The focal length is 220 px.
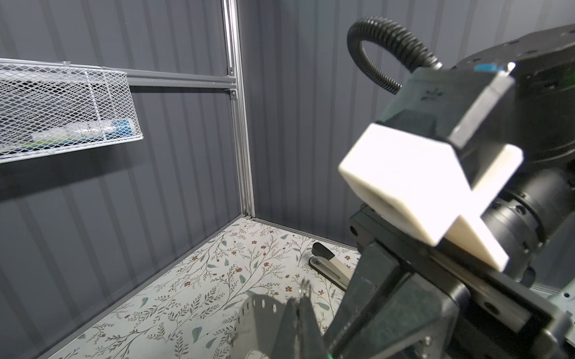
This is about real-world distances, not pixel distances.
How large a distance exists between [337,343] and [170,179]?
0.62 meters

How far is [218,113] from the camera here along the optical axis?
2.383 feet

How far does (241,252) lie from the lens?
0.66 m

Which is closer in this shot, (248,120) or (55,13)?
(55,13)

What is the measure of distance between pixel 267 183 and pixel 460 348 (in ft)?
2.45

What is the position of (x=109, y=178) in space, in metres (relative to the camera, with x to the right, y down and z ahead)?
(-0.385, -0.001, 0.494)

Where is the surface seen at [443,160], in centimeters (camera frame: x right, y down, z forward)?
(4.4, -0.5, 6.0)

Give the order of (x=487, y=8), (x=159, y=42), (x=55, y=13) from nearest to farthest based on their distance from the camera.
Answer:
(x=55, y=13) < (x=487, y=8) < (x=159, y=42)

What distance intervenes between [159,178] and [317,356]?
63.1 cm

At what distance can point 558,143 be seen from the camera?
106mm

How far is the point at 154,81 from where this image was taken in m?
0.52

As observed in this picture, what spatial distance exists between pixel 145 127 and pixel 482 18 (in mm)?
765

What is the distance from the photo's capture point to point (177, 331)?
1.463 feet

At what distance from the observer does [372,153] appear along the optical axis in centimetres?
7.5

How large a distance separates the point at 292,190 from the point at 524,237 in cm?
68.5

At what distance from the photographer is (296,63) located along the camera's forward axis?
647 millimetres

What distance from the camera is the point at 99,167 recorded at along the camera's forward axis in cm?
47.6

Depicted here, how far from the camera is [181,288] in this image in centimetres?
54.4

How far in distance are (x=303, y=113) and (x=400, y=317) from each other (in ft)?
2.08

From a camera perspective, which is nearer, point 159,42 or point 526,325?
point 526,325

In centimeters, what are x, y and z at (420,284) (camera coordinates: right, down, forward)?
(6.3, 4.6, 9.9)

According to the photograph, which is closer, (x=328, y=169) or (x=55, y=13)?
(x=55, y=13)

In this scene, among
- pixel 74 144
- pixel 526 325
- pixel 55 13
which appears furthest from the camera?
pixel 55 13
